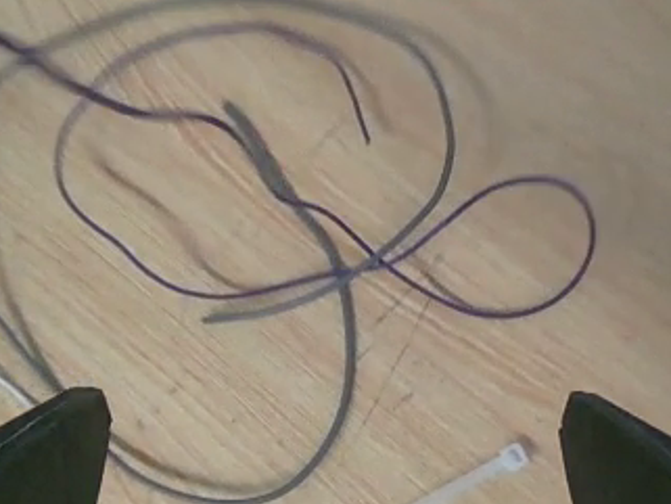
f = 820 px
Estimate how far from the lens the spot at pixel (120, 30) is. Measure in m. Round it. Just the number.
0.32
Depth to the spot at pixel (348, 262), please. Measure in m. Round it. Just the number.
0.29
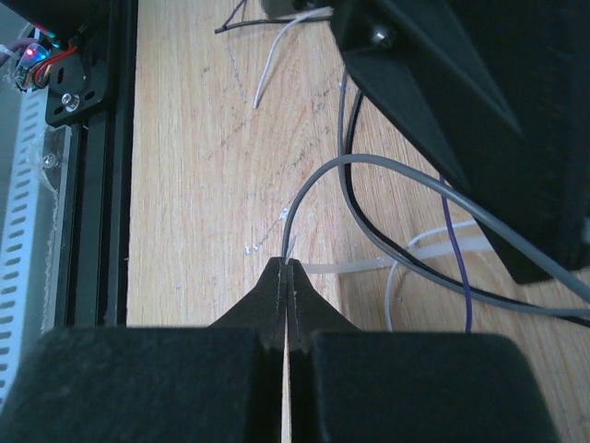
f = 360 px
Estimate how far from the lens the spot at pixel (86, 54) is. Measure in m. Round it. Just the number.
0.30
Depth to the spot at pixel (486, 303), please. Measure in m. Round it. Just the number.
0.15
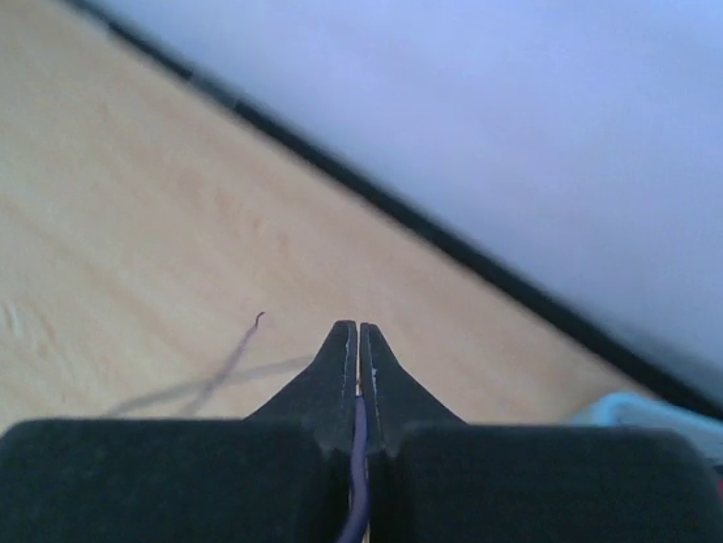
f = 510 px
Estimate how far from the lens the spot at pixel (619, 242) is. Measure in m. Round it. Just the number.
0.36
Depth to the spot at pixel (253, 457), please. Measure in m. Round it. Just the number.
0.04
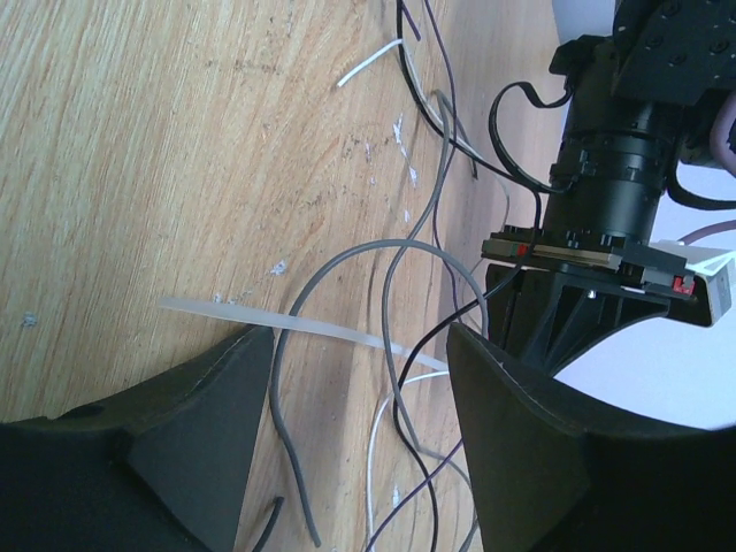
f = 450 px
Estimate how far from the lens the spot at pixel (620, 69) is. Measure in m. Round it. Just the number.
0.21
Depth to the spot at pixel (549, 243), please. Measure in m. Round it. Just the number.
0.24
